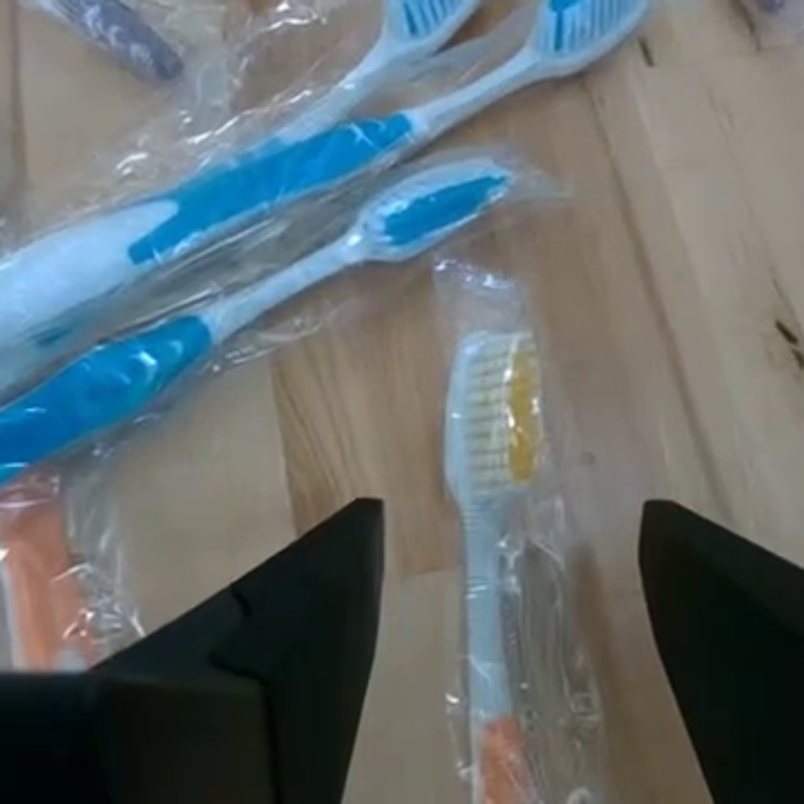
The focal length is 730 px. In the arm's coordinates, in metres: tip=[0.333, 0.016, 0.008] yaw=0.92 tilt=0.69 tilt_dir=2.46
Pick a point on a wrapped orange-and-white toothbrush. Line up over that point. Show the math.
Wrapped orange-and-white toothbrush: at (494, 514)
Spot straight below the gripper: (499, 547)
Error right in the picture ≈ -0.001 m
Error up in the picture ≈ 0.006 m
Picture right, in the arm's axes = (cos(yaw), sin(yaw)) = (cos(0.92), sin(0.92)) = (0.606, 0.796)
Picture up, in the arm's axes = (-sin(yaw), cos(yaw)) = (-0.796, 0.606)
Move = error right × picture right + error up × picture up = -0.001 × (0.606, 0.796) + 0.006 × (-0.796, 0.606) = (-0.005, 0.003) m
Goal = tip + move = (0.333, 0.016) + (-0.005, 0.003) = (0.328, 0.019) m
Distance to move = √((-0.005)² + 0.003²) = 0.006 m
Already lined up (within 0.02 m)? 0.006 < 0.02, so yes
